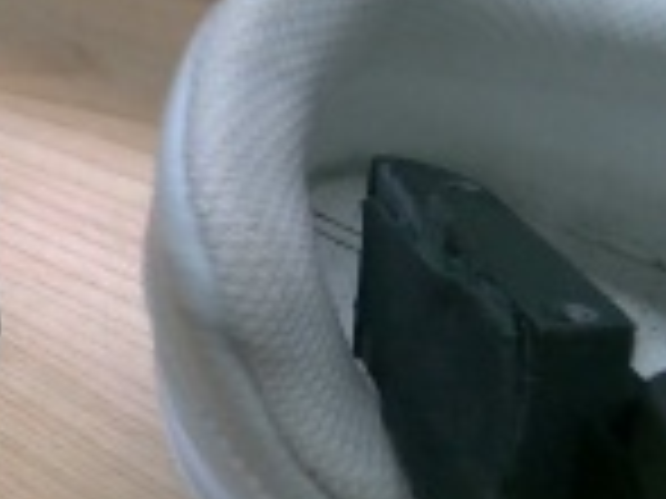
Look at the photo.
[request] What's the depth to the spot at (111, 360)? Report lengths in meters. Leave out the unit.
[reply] 0.192
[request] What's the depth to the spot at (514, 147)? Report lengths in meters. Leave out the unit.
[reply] 0.138
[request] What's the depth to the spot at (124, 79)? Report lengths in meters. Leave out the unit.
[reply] 0.218
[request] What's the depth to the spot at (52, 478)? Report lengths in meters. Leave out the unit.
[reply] 0.183
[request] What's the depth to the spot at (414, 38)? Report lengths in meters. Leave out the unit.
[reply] 0.122
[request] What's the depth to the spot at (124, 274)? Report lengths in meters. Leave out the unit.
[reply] 0.199
